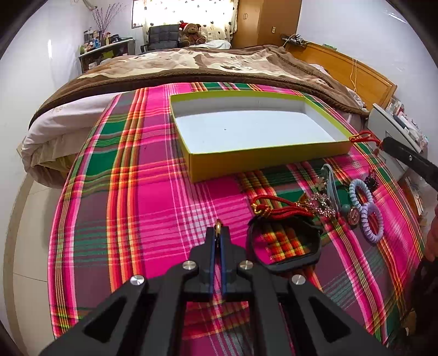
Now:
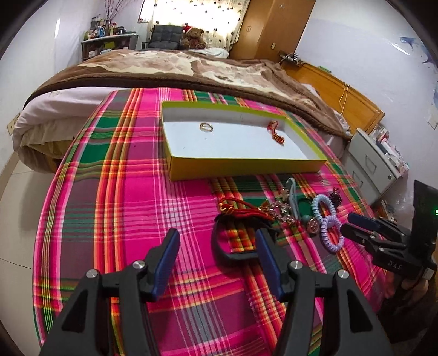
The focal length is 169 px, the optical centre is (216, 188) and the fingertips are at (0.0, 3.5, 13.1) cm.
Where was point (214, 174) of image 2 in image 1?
[240, 168]
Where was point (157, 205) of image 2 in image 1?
[178, 214]
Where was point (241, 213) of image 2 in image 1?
[279, 213]
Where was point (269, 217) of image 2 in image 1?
[309, 213]
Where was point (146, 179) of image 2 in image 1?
[161, 185]
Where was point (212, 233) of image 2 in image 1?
[247, 241]
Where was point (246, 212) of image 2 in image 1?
[285, 212]
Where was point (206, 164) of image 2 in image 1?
[230, 158]
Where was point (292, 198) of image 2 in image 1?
[331, 188]
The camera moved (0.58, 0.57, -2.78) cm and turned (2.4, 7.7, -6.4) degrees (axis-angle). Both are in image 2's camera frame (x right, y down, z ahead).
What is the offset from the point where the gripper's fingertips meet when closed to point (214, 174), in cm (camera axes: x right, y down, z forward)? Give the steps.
In image 1: (240, 168)
Lens distortion: small
Without the rotation = (240, 168) rotated by (-2.4, -7.7, 6.4) degrees = (219, 177)
Parallax in x = 219 - 214 = 5 px, too small to triangulate
Depth ≈ 19.5 cm
Right of the camera = (x - centre x) × depth / focal length = (214 - 216) × 19.5 / 169 = -0.2 cm
Down from the camera = (y - centre y) × depth / focal length = (174 - 188) × 19.5 / 169 = -1.6 cm
From the fingertips = (right, down, depth) - fingertips = (-0.2, -1.6, 19.5) - (0.0, 3.5, 13.1) = (-0.2, -5.1, 6.4) cm
Would the fingertips close on that exact spot? no
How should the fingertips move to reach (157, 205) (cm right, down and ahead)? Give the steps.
In image 1: (178, 214)
Lens distortion: small
Without the rotation = (178, 214) rotated by (-2.4, -7.7, 6.4) degrees = (150, 217)
Parallax in y = 217 - 205 = 12 px
Pixels from centre = 217 - 188 = 29 px
Depth = (focal length × move down - pixels from centre × move ahead) / parallax = (169 × 0.57 - 29 × (-2.78)) / 12 = (96.33 - (-80.62)) / 12 = 176.95 / 12 = 14.7 cm
Right of the camera ≈ -5.4 cm
Down from the camera ≈ 1.6 cm
From the fingertips = (right, down, depth) - fingertips = (-5.4, 1.6, 14.7) - (0.0, 3.5, 13.1) = (-5.4, -1.9, 1.6) cm
Would the fingertips close on that exact spot? no
